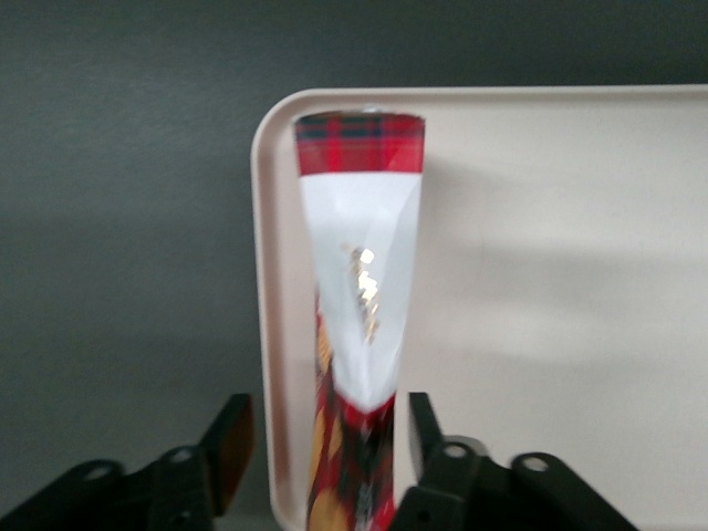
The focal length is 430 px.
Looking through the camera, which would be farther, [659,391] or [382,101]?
[659,391]

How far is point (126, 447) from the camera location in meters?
0.268

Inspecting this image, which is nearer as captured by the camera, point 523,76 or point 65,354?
point 523,76

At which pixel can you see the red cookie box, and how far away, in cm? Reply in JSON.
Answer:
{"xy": [360, 288], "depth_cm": 13.5}

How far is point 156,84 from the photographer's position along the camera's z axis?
0.748 feet

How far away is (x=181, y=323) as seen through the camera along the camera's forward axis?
25.2 centimetres

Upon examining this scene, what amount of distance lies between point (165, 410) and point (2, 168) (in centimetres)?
16.5

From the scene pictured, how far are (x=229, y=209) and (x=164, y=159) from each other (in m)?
0.044

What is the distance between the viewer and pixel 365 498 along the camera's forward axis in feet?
0.487

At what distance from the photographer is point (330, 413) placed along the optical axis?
149 mm

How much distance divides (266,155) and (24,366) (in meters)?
0.197

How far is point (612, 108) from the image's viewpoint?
22.3cm

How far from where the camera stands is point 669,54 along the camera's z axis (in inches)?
8.64

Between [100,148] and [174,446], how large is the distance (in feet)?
0.597

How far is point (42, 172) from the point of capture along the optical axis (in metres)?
0.238

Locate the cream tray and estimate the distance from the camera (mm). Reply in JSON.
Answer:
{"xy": [553, 278], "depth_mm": 239}

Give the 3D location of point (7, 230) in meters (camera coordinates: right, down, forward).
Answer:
(-0.200, -0.023, 0.244)

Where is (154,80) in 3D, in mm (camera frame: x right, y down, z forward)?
(-108, -102, 228)

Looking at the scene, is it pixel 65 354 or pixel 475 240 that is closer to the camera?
pixel 475 240
